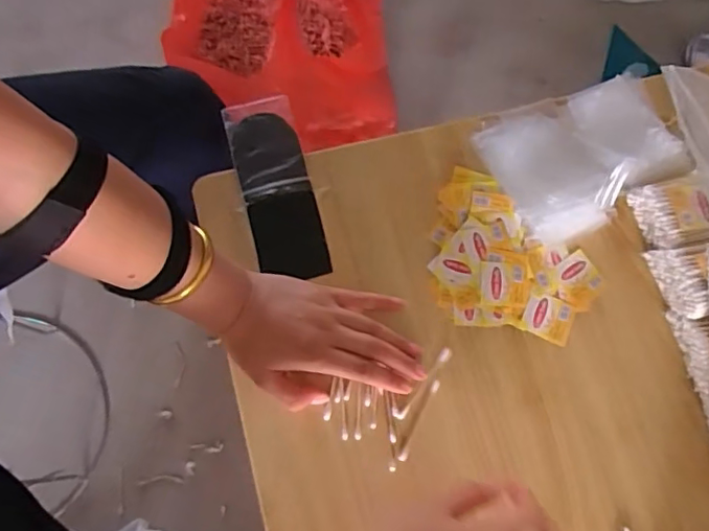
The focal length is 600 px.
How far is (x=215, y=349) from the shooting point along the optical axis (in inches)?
40.21

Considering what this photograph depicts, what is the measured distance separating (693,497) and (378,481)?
26.0cm

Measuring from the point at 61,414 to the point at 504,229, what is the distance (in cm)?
79.2

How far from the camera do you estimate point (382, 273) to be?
53.9cm

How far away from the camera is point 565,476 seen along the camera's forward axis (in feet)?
1.612

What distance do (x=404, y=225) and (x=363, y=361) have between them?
14.0 cm

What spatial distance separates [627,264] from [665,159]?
10.6 centimetres

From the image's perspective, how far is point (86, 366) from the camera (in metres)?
1.005

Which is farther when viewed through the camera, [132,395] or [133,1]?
[133,1]

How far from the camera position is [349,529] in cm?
46.3

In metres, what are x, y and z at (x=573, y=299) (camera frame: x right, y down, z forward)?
(0.197, 0.031, 0.541)

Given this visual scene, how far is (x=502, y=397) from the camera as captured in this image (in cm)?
51.1

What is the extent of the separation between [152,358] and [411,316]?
638 mm

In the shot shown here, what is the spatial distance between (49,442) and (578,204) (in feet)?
2.836

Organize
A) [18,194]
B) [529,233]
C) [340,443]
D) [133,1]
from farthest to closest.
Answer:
[133,1] → [529,233] → [340,443] → [18,194]

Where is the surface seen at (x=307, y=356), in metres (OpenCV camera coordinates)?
(-0.037, 0.072, 0.476)

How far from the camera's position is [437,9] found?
1296mm

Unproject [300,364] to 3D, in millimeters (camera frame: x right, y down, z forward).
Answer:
(-43, 79, 478)

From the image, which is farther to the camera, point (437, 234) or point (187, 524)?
point (187, 524)

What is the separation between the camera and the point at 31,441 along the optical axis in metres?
0.941

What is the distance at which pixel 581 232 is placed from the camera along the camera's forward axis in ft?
1.797

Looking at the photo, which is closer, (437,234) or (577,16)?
(437,234)

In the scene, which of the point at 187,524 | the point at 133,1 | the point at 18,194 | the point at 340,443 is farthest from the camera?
the point at 133,1
